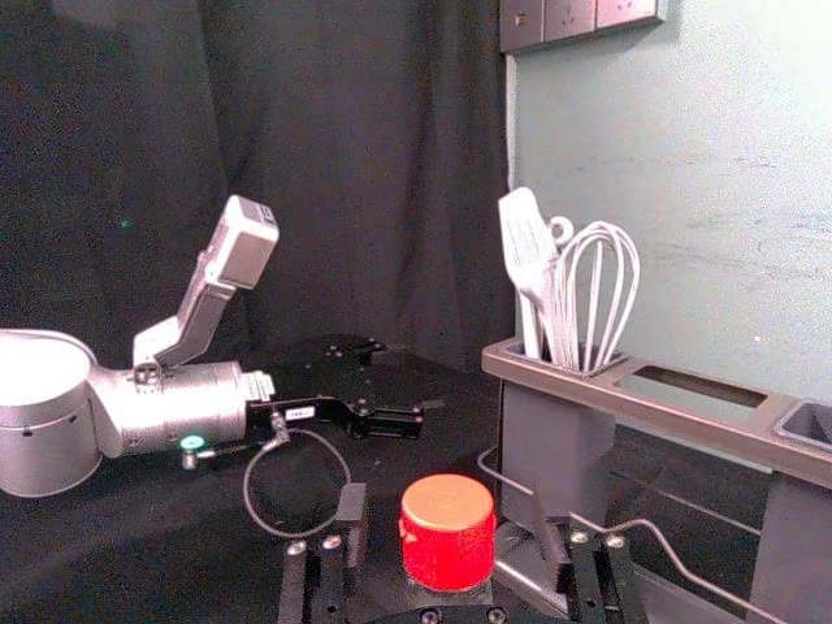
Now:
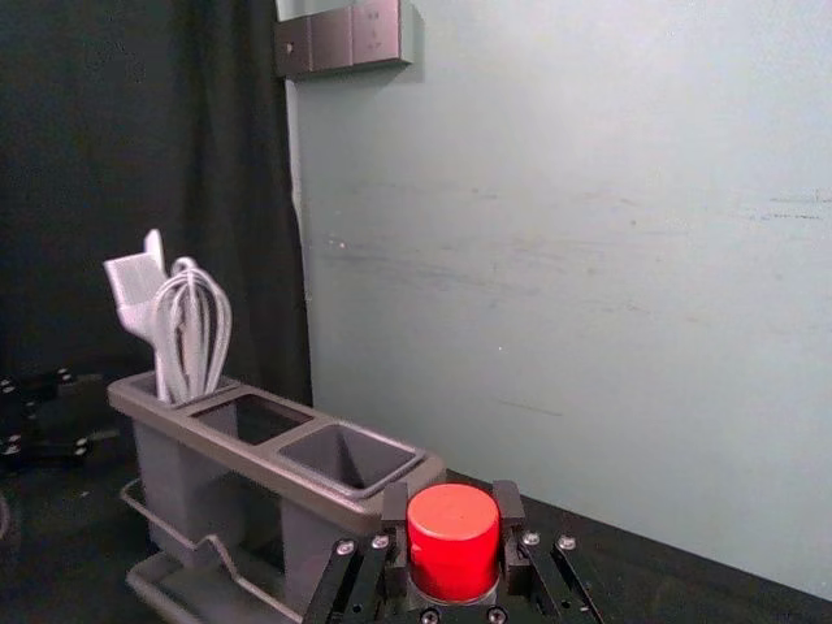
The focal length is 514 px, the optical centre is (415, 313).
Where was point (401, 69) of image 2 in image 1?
[650, 29]
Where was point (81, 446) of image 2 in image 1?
[417, 414]
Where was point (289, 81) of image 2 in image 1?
[510, 56]
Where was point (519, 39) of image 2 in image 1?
out of view
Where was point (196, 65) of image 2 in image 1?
[425, 47]
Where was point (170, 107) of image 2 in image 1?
[401, 90]
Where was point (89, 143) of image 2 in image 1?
[331, 129]
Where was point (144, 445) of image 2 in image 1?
[521, 415]
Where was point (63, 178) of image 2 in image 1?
[309, 163]
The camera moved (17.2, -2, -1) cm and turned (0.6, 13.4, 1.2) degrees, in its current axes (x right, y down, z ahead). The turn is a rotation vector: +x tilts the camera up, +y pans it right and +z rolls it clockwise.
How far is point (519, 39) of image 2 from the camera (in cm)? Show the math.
In image 1: out of view, so can't triangulate
Estimated depth ≈ 69.8 cm
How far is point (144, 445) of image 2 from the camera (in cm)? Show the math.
In image 1: (521, 415)
Lens distortion: small
Corrected for the turn = (521, 415) rotated by (-0.6, -13.4, -1.2) degrees = (402, 418)
Shift in x = 402 - 144 = 258 px
Pixels from centre = 402 - 415 = -13 px
Depth = (focal length * move right - pixels from centre * move ahead) / shift = (514 * 17.2 - (-13) * (-1)) / 258 = (8840.8 - 13) / 258 = 8827.8 / 258 = 34.2 cm
